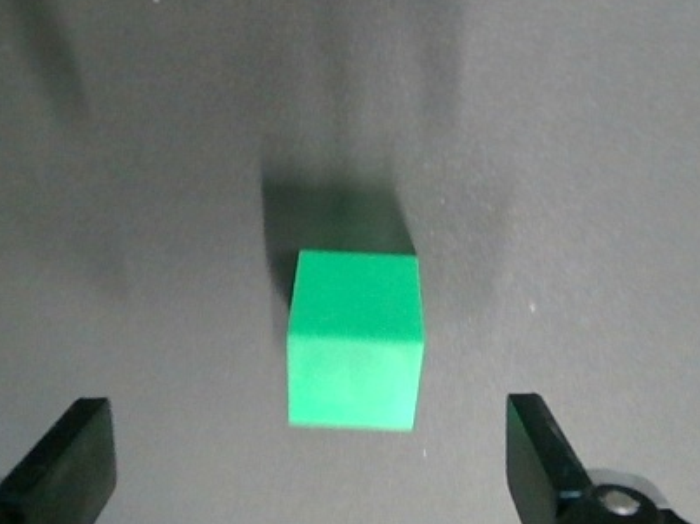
can u tell if the green cube is left or right of gripper
Answer in JSON. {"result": "right"}
How far off is the green cube from whoever took this picture, in inches? Answer in JSON. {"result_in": 6.9}
To aim at the green cube, must I shift up or down in what my camera sees? Answer in JSON. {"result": "up"}
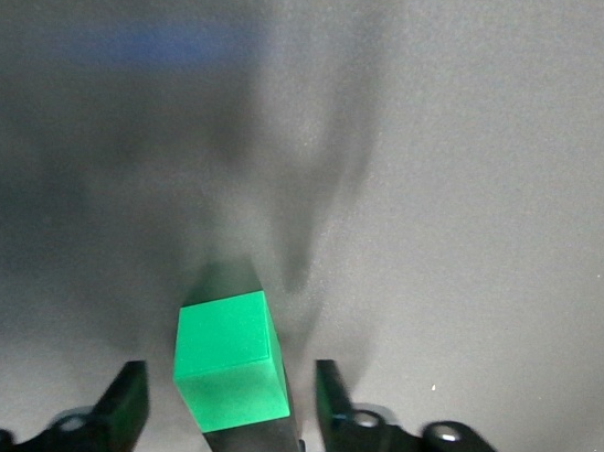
How far off is the green cube from whoever took this picture, in inches? Answer in JSON. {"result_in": 5.7}
To aim at the green cube, must I shift up or down in what my camera sees? Answer in JSON. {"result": "up"}
